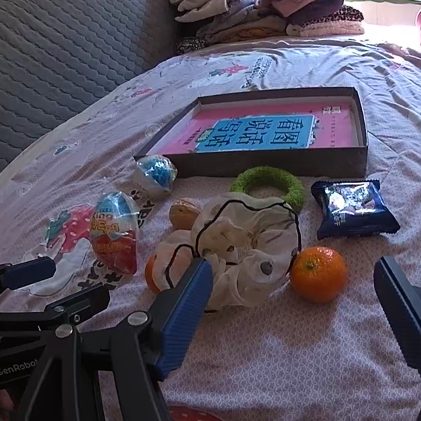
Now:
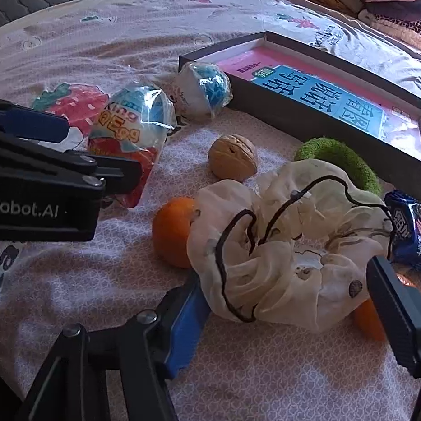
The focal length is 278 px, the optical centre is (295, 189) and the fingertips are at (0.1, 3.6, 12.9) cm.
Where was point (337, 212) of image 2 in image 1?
[250, 221]
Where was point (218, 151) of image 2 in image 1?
[173, 215]
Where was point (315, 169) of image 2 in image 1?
[222, 200]
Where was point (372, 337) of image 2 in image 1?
[321, 303]
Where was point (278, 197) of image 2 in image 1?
[198, 229]
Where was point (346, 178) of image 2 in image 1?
[244, 196]
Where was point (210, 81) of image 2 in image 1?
[153, 169]
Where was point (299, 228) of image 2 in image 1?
[226, 242]
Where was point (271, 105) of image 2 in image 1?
[210, 163]
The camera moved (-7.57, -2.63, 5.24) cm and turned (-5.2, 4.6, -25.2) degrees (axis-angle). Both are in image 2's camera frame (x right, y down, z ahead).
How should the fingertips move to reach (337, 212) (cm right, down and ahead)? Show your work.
Match in image 1: (250, 221)
Lens distortion: small
Without the rotation = (250, 221) rotated by (5.2, -4.6, 25.2) degrees = (224, 169)
Shift in x = 224 - 337 = -113 px
Pixels from centre = 224 - 295 = -71 px
Depth = (focal length * move right - pixels from centre * move ahead) / shift = (278 * (-7.57) - (-71) * 5.24) / (-113) = (-2104.46 - (-372.04)) / (-113) = -1732.42 / (-113) = 15.3 cm
Right of the camera = (x - centre x) * depth / focal length = (337 - 295) * 15.3 / 278 = 2.3 cm
Down from the camera = (y - centre y) * depth / focal length = (212 - 189) * 15.3 / 278 = 1.3 cm
From the fingertips = (right, down, depth) - fingertips = (2.3, 1.3, 15.3) - (0.1, 3.6, 12.9) = (2.2, -2.3, 2.4) cm
Between the fingers? no
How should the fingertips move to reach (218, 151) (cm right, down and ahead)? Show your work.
Match in image 1: (173, 215)
Lens distortion: too large to triangulate
Depth by eye ≈ 17.7 cm
Right of the camera = (x - centre x) * depth / focal length = (218 - 295) * 17.7 / 278 = -4.9 cm
Down from the camera = (y - centre y) * depth / focal length = (151 - 189) * 17.7 / 278 = -2.4 cm
From the fingertips = (right, down, depth) - fingertips = (-4.9, -2.4, 17.7) - (0.1, 3.6, 12.9) = (-5.0, -6.0, 4.8) cm
Between the fingers? no
